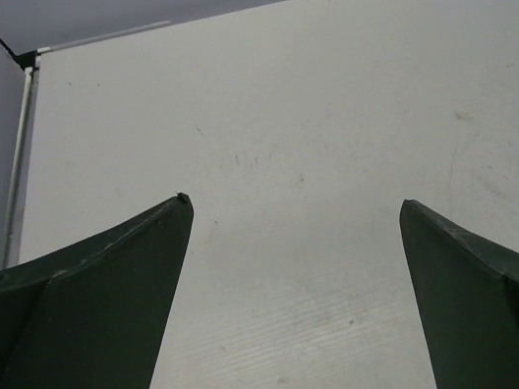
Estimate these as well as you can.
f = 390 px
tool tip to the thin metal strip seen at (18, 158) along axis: 8in
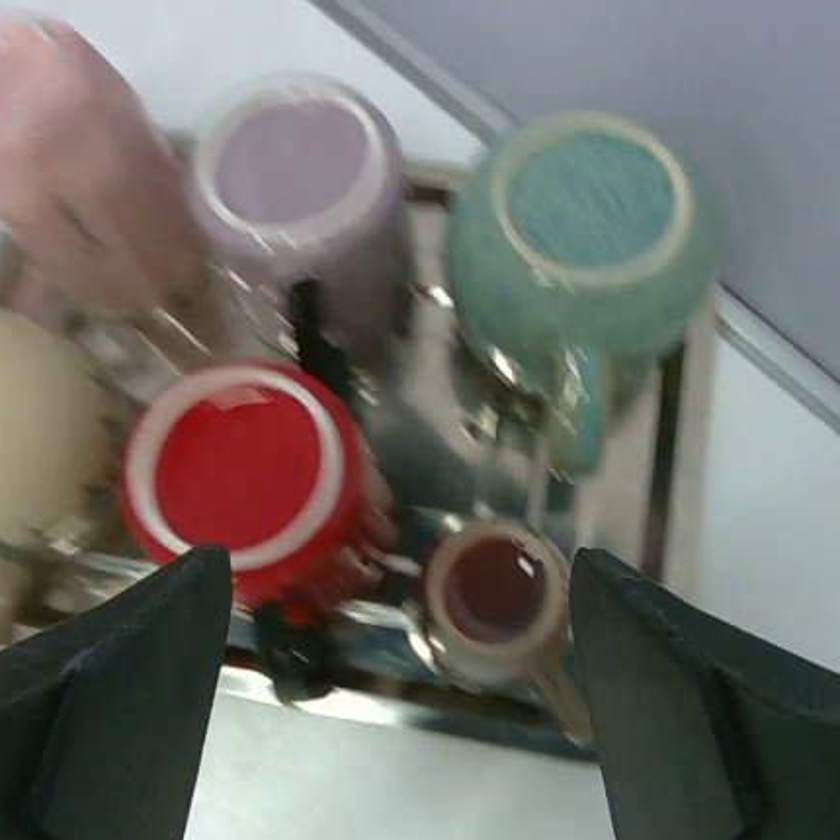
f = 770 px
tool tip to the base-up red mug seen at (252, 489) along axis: 3in
